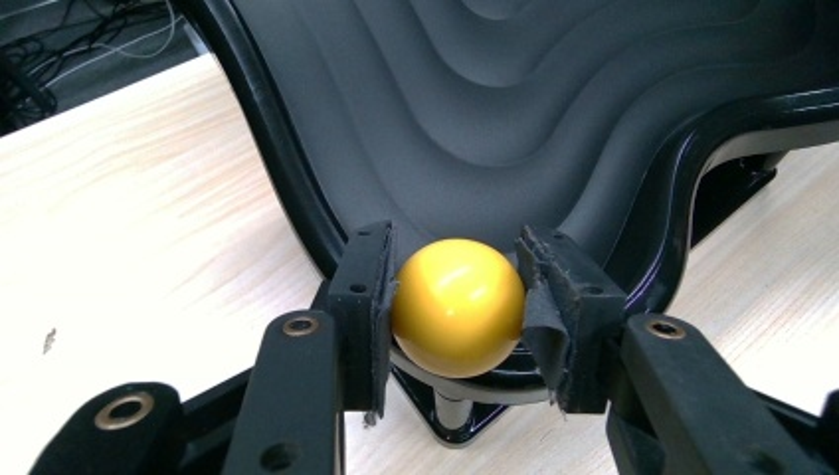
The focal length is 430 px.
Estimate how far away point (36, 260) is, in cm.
28.1
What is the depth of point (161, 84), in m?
0.38
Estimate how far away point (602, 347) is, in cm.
7.7
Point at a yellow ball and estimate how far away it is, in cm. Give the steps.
Location: (458, 305)
Edge pixels: (446, 377), (469, 240)
Apparent span = sqrt((469 - 446)^2 + (377 - 240)^2) = 139 px
Physical span: about 3.1 cm
Distance from the camera = focal length * physical span / apparent span = 430 * 3.1 / 139 = 9.6 cm
